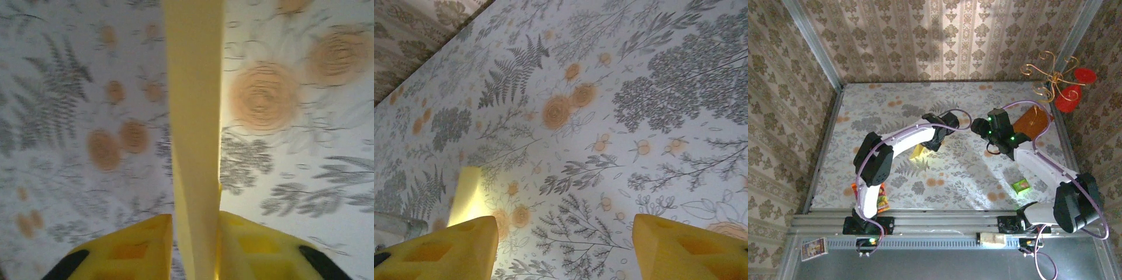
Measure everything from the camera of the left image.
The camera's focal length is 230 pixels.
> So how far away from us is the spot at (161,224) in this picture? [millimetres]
80 millimetres
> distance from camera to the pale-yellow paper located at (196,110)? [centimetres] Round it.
14 centimetres
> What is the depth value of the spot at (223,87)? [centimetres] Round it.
14 centimetres
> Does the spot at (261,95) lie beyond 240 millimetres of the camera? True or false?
false
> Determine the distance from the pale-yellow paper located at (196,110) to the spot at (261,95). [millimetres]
40 millimetres
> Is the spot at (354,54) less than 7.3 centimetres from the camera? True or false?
false
